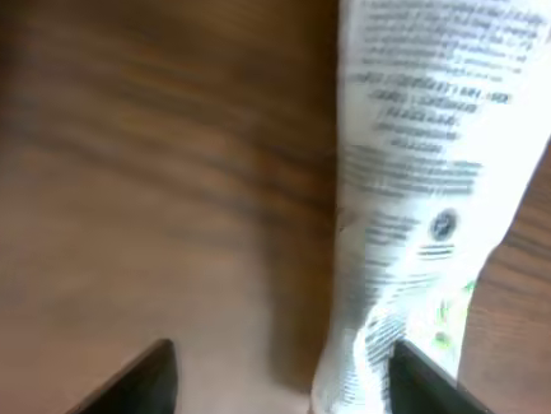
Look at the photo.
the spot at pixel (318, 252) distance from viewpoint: 14.6cm
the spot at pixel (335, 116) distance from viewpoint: 12.8cm
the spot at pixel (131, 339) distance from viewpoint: 14.1cm
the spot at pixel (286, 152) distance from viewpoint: 12.9cm
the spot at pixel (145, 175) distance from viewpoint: 12.1cm
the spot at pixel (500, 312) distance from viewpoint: 18.1cm
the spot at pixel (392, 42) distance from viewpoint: 9.5cm
